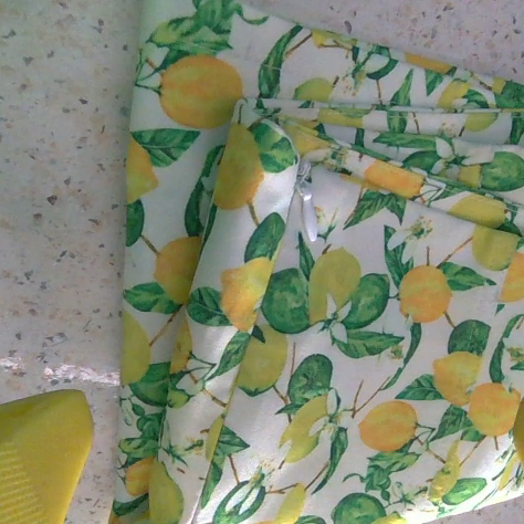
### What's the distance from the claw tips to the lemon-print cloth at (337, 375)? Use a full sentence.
Measured from the fingertips, the lemon-print cloth at (337, 375) is 0.063 m away.

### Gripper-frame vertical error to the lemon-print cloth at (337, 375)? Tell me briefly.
Go 0.035 m down.

